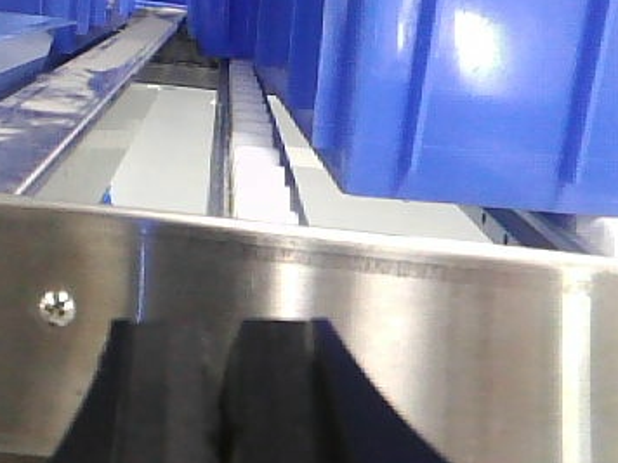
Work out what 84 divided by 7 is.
84 divided by 7 is 12.
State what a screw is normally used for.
A screw is normally used to fasten parts together.
Checking: how far is the spot at (85,311) from my camera right now (cm)? Round it. Number only.
22
How far is it from the spot at (436,370) over to the spot at (39,410) (cm)? Round it. Number only.
10
What's the depth of the rail at (441,313) in this frame (cm)? Round it. Number only.
23
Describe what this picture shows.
A shiny metal panel with a screw in it crosses the foreground, with blue plastic bins, metal rails and a row of white pieces behind it, and a dark blurry shape at the bottom.
Find the depth of the spot at (547,267). Give it in cm. Round it. Number only.
23
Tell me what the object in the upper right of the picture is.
It is a blue plastic bin with ridged sides.
